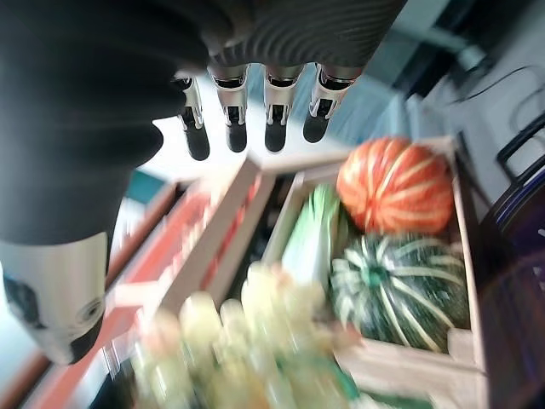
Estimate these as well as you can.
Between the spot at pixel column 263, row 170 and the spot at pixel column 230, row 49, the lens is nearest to the spot at pixel column 230, row 49.
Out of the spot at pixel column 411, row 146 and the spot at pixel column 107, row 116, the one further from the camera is the spot at pixel column 411, row 146.
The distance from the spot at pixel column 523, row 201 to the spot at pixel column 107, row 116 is fifty-eight centimetres.
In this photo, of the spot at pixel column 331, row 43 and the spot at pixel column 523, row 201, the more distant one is the spot at pixel column 523, row 201.
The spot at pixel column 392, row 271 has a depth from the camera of forty-three centimetres.
